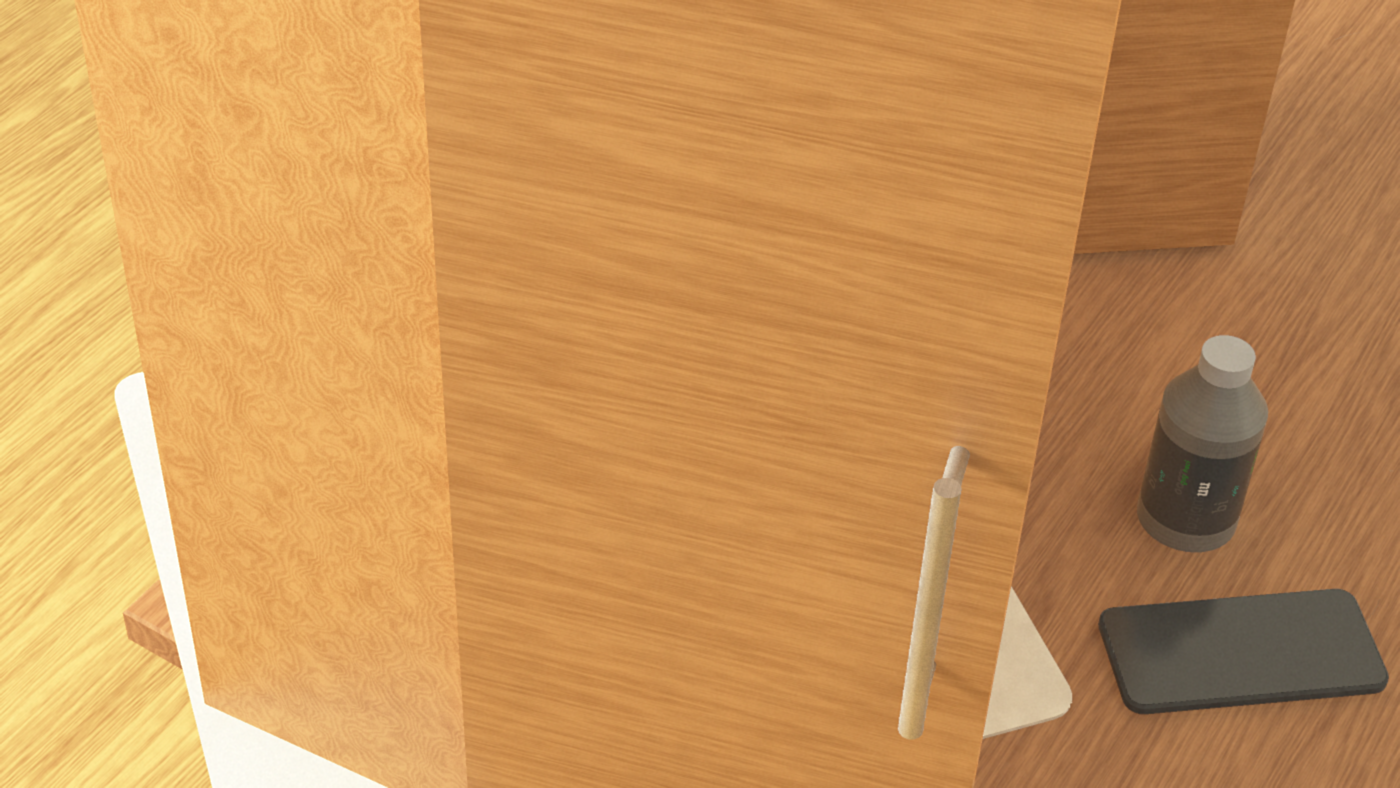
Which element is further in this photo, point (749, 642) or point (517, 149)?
point (749, 642)

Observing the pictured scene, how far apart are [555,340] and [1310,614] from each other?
0.593 m

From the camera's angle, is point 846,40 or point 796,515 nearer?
point 846,40

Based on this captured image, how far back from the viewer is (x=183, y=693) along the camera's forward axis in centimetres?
236.3

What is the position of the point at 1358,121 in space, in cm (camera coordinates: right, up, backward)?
(47.8, 19.8, -172.1)

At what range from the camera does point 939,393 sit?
932mm

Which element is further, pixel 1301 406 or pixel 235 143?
pixel 1301 406

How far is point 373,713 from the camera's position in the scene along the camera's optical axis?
1.229m

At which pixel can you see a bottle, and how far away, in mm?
(1204, 450), 1355 mm

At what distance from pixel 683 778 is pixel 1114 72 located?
582 mm

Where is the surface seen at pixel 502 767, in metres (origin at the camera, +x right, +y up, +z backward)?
(-0.099, -0.188, -1.191)

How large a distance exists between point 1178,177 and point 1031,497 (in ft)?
0.862

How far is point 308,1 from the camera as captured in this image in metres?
0.914

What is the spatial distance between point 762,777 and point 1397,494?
524 millimetres

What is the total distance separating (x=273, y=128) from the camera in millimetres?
972

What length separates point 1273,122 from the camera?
1717 millimetres

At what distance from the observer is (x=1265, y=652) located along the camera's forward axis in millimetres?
1350

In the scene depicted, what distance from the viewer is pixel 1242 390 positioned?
4.413ft
